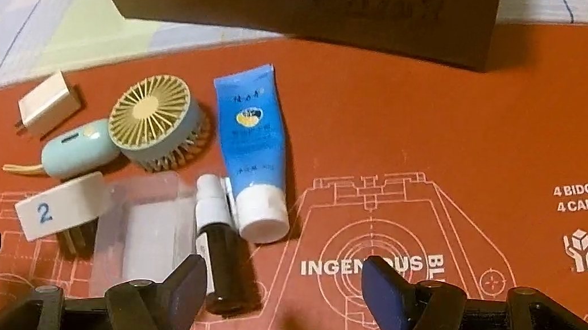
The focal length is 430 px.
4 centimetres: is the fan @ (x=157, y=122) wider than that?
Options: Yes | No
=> Yes
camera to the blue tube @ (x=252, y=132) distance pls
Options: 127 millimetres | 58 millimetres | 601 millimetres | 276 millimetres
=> 276 millimetres
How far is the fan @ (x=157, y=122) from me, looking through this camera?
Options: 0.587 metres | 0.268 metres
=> 0.268 metres
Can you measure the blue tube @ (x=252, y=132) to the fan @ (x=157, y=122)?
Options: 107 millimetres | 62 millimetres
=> 62 millimetres
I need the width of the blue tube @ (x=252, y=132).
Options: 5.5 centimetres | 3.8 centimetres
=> 3.8 centimetres
